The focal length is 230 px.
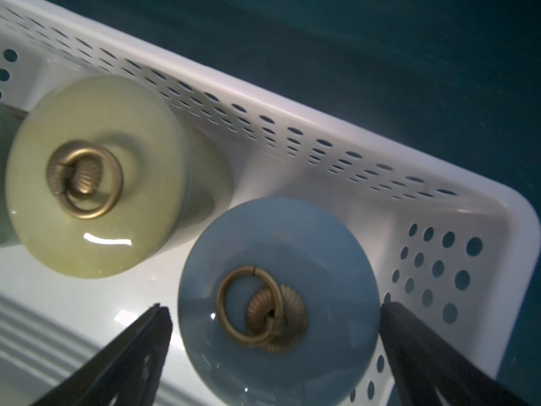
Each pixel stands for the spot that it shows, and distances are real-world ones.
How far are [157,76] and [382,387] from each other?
0.652ft

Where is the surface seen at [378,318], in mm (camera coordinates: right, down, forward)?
(39, 39, 84)

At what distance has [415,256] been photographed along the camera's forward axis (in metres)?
0.14

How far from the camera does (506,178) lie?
16.2 centimetres

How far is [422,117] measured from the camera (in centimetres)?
16.6

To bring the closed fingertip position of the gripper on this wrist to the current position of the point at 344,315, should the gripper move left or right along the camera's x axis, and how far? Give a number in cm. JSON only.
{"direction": "right", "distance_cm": 2.5}

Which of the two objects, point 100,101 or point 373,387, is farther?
point 373,387

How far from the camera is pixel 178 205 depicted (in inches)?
3.40

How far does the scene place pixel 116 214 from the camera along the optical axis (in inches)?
3.42

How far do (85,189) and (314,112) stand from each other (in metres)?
0.09

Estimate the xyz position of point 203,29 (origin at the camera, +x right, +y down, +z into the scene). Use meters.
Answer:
(-0.054, -0.129, 0.177)

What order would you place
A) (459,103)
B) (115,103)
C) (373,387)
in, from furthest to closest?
(459,103)
(373,387)
(115,103)

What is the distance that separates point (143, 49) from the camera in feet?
0.30

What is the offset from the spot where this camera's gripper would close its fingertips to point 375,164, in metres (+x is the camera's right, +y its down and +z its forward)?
(0.046, -0.064, 0.004)

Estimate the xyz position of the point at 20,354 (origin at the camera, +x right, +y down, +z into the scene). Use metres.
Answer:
(-0.195, 0.110, 0.181)

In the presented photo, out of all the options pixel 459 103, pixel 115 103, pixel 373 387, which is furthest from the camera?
pixel 459 103

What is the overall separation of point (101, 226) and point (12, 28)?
17.8cm

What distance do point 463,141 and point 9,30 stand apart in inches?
12.91

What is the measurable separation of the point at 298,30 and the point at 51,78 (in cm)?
20.4

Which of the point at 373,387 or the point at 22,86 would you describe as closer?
the point at 373,387

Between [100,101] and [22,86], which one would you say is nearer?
[100,101]

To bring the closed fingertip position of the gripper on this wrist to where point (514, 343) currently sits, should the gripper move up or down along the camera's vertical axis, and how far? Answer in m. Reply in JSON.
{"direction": "down", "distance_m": 0.044}

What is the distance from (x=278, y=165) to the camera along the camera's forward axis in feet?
0.56

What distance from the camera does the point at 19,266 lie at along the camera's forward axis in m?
0.18

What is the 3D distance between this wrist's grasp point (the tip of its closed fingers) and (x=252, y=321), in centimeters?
2.4

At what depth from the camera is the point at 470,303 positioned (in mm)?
98
